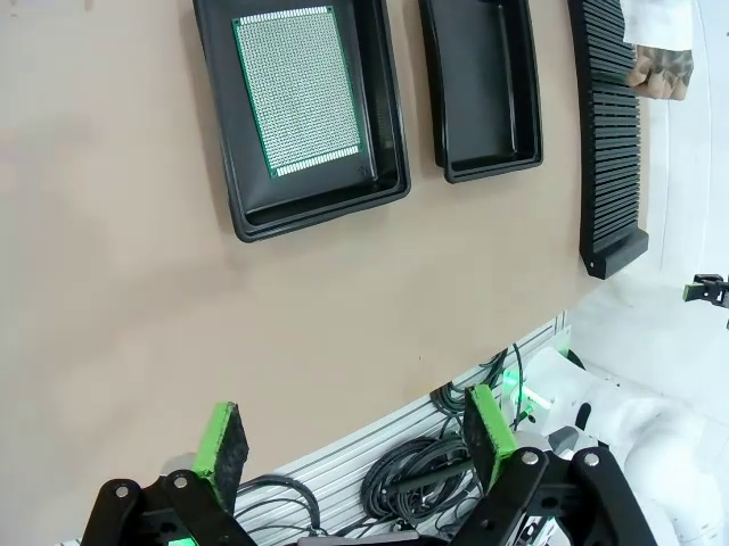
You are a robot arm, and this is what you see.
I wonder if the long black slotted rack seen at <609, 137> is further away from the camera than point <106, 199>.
Yes

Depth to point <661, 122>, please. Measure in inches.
49.2in

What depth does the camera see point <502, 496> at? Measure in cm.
8.3cm

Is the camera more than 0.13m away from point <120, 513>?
No

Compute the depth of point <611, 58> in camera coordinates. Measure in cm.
44.5cm

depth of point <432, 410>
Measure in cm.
67.2cm

